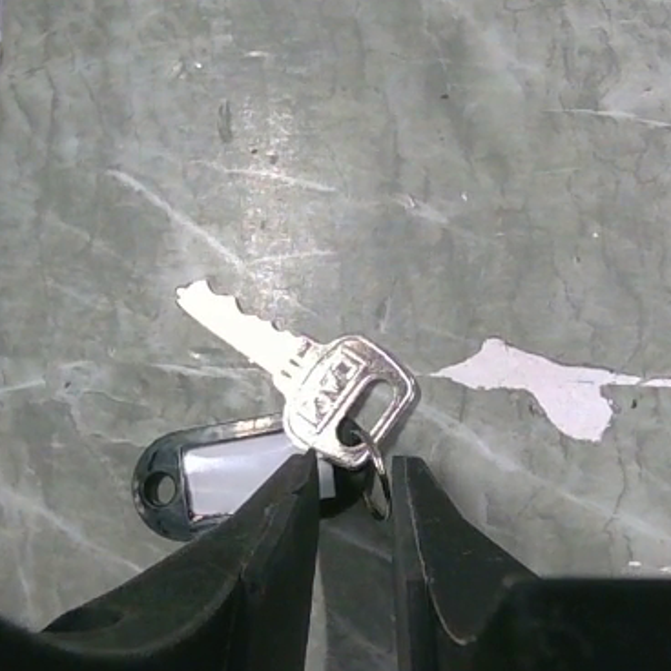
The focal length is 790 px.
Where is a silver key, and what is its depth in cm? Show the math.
Pixel: (325, 376)
Endpoints: (200, 281), (388, 437)
Size in pixels = √((388 − 200)² + (437 − 281)²) = 244 px
Actual size ≈ 5.1 cm
Distance from the camera = focal length × actual size ÷ size in pixels = 790 × 5.1 ÷ 244 = 16.5 cm
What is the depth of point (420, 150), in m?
0.158
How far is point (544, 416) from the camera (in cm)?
15.1
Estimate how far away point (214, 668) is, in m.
0.064
